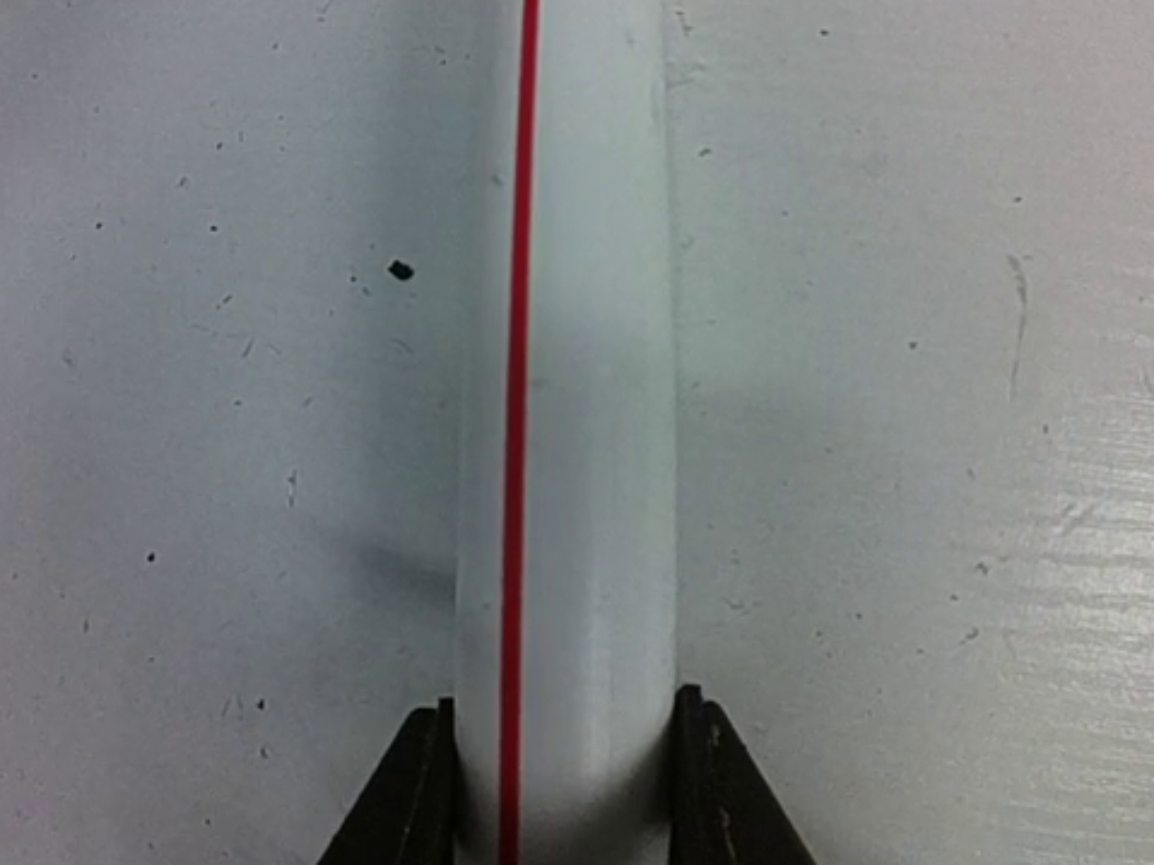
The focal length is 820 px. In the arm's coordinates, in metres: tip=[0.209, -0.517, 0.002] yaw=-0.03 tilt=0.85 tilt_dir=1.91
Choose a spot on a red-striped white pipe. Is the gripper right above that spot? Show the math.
Red-striped white pipe: at (564, 586)
Where the gripper would land: (577, 735)
Error right in the image ≈ 0.004 m
Error up in the image ≈ 0.019 m
Image right, in the arm's axes = (cos(yaw), sin(yaw)) = (cos(-0.03), sin(-0.03)) = (1.000, -0.030)
Image up, in the arm's axes = (-sin(yaw), cos(yaw)) = (0.030, 1.000)
Move = error right × image right + error up × image up = 0.004 × (1.000, -0.030) + 0.019 × (0.030, 1.000) = (0.005, 0.019) m
New position = tip + move = (0.209, -0.517) + (0.005, 0.019) = (0.214, -0.498) m
Distance to move = √(0.005² + 0.019²) = 0.01965 m
Lined up (within 0.02 m)? 0.01965 < 0.02, so yes
